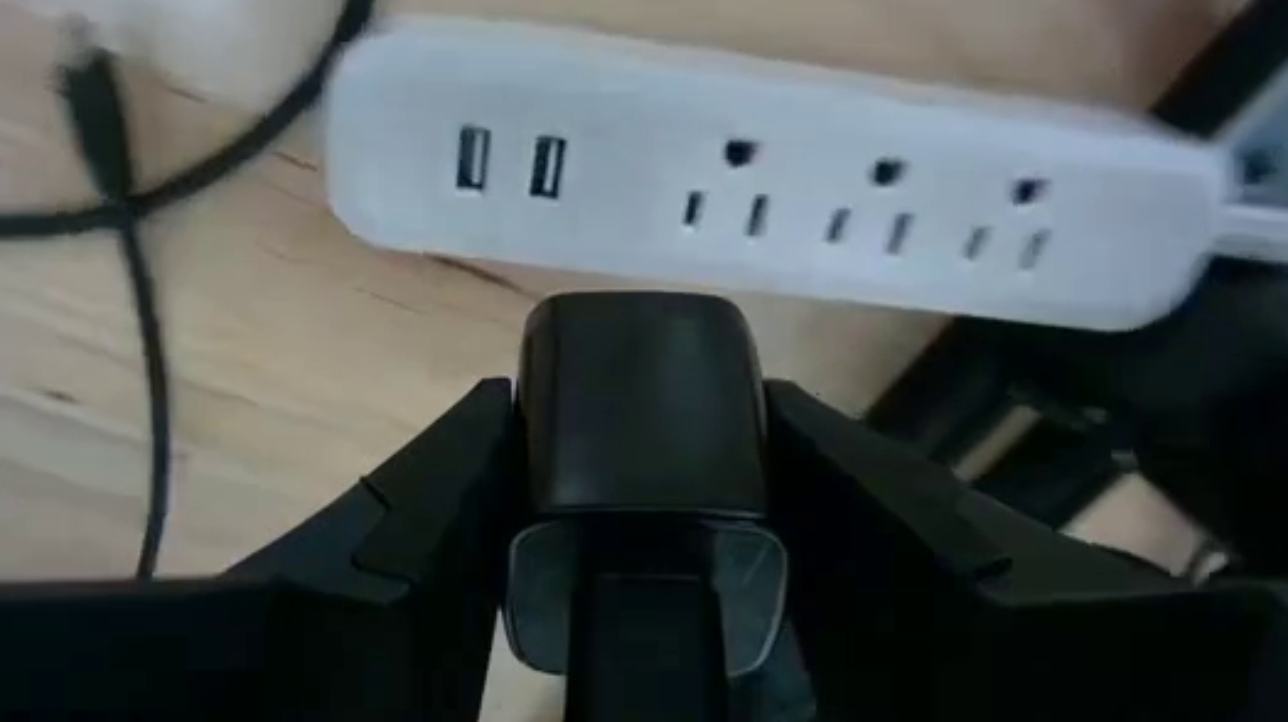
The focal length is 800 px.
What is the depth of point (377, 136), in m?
0.144
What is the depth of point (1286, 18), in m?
0.175
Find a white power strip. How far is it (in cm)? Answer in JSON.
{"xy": [544, 148], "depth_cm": 14.7}
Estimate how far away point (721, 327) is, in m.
0.100
